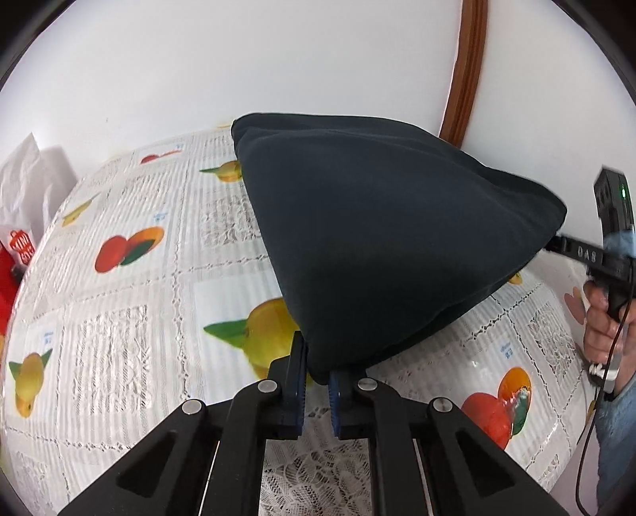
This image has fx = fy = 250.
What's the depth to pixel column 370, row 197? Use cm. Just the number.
13.6

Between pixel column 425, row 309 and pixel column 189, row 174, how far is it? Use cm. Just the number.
31.9

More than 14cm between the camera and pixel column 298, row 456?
no

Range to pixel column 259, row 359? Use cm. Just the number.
13.4

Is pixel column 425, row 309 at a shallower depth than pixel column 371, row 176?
yes

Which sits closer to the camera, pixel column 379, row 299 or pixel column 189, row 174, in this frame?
pixel column 379, row 299

